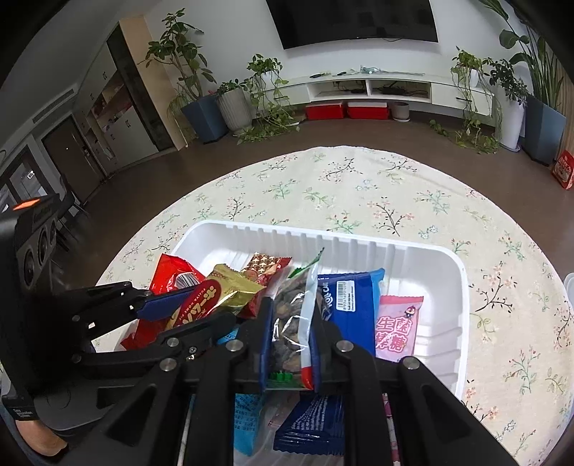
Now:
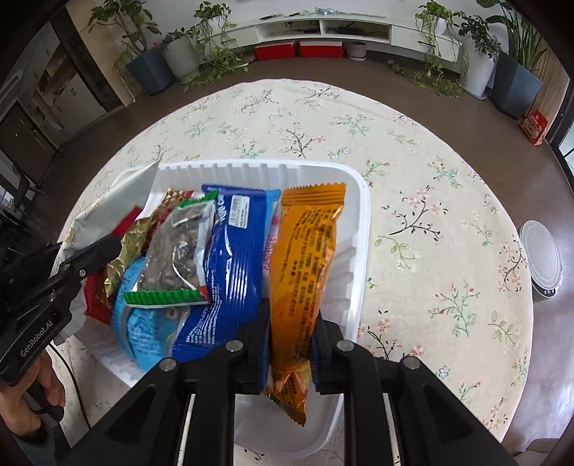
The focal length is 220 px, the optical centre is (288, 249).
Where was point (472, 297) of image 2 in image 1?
[535, 358]
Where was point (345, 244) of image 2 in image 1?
[450, 324]
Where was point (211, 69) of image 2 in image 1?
[264, 125]
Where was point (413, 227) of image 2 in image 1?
[492, 302]
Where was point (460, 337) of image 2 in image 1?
[525, 394]
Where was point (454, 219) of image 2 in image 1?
[522, 290]
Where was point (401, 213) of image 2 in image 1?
[483, 290]
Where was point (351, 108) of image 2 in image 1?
[429, 183]
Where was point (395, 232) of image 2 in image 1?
[480, 308]
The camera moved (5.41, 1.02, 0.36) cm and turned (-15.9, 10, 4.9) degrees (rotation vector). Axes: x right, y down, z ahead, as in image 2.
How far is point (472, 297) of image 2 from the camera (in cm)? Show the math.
Match in image 1: (535, 358)
Lens distortion: too large to triangulate
Estimated depth ≈ 12.1 cm
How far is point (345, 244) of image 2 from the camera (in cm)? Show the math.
Match in image 1: (450, 324)
Lens distortion: too large to triangulate
Estimated depth ≈ 14.0 cm
